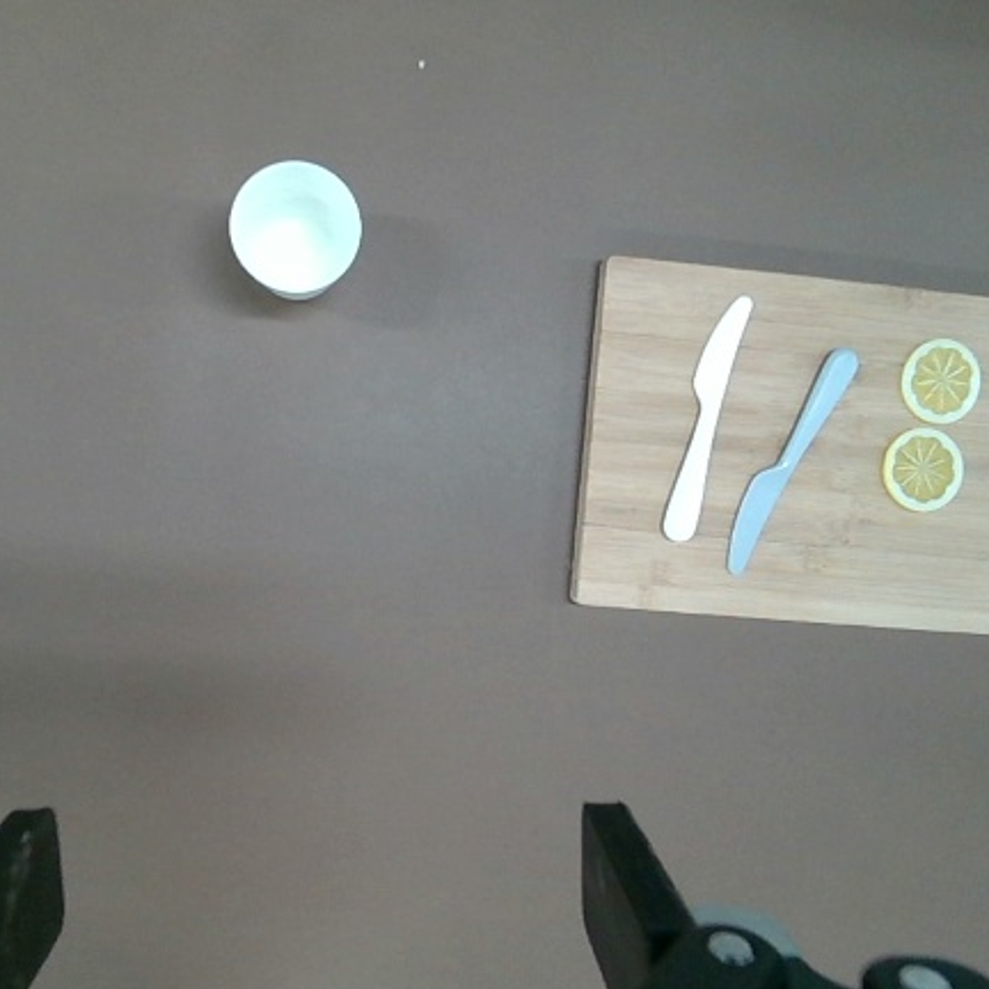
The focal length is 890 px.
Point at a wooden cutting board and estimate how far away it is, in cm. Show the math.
Position in the image: (843, 557)
Opposite edges: (795, 618), (829, 279)
Size in the image = sqrt((829 - 795)**2 + (618 - 279)**2) = 341 px
Physical size ~ 23.6 cm
Depth = focal length * physical size / size in the image = 890 * 23.6 / 341 = 61.6 cm
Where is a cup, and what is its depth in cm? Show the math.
Position in the image: (294, 214)
Opposite edges: (248, 179), (342, 273)
Size in the image = sqrt((342 - 248)**2 + (273 - 179)**2) = 133 px
Physical size ~ 7.7 cm
Depth = focal length * physical size / size in the image = 890 * 7.7 / 133 = 51.5 cm
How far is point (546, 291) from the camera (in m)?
0.609
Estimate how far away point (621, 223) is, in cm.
61.1
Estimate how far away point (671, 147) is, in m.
0.612
